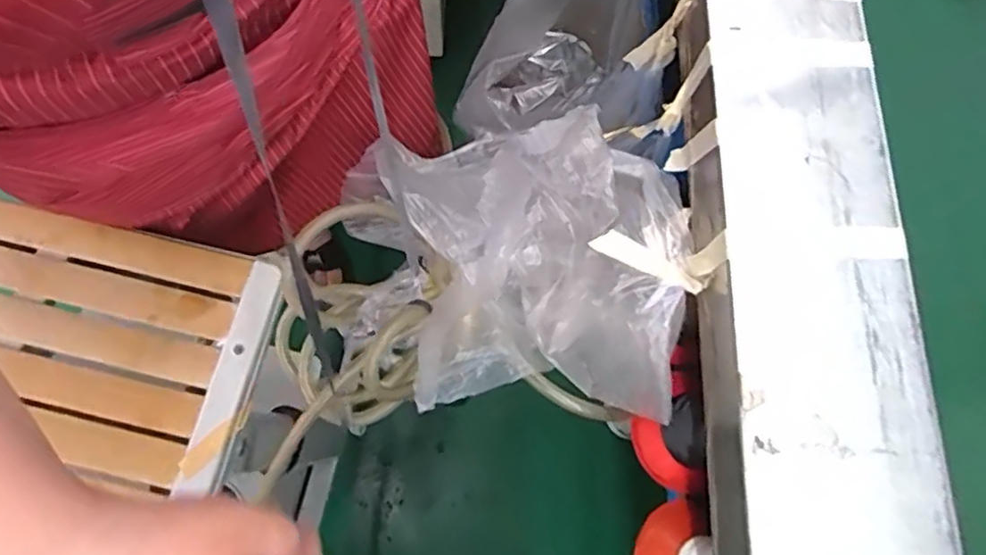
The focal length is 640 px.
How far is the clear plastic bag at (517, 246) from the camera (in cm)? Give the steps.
Edges: (344, 193), (679, 193)
Actual size ≈ 19.3 cm
Size in pixels = 679 − 344 = 335 px
Depth = focal length × actual size / size in pixels = 640 × 19.3 / 335 = 36.9 cm
